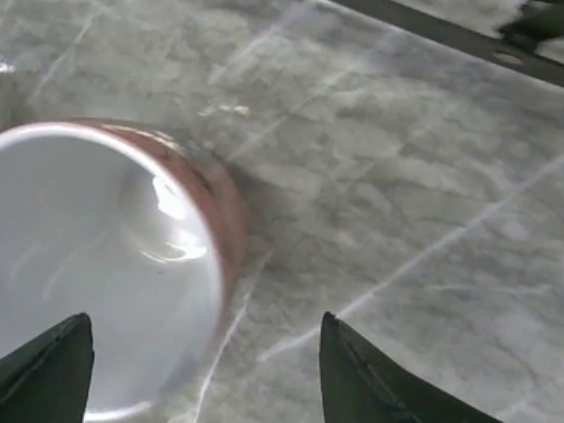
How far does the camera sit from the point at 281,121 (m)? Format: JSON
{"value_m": 0.24}
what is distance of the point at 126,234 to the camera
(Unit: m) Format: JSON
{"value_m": 0.25}
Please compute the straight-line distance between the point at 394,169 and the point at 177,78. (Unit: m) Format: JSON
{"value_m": 0.09}
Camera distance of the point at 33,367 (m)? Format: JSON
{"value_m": 0.10}
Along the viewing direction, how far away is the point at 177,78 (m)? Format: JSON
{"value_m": 0.24}
